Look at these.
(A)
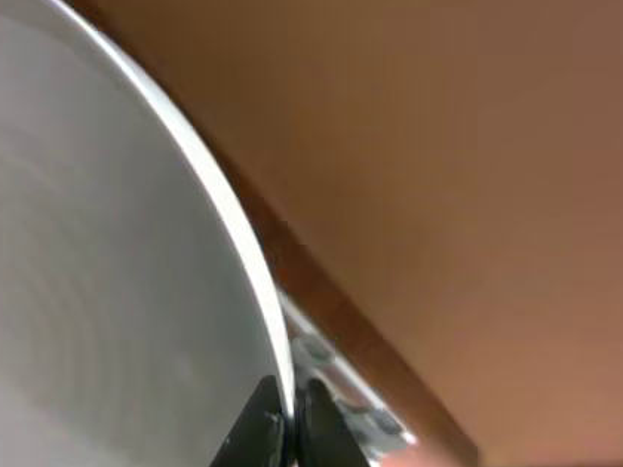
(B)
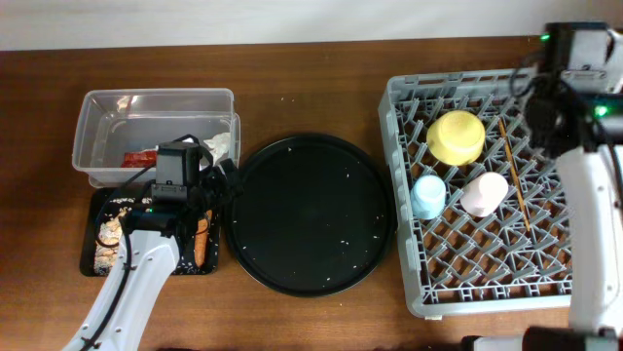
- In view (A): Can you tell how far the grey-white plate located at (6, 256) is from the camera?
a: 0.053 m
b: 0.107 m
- b
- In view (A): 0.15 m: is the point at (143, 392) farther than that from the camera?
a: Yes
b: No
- b
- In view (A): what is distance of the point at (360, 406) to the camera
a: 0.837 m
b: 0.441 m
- b
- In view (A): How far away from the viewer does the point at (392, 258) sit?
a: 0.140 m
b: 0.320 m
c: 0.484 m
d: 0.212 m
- c
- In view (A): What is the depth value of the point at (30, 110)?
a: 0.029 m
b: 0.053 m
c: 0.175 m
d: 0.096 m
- d
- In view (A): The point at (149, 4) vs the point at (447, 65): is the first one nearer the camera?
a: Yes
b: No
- b
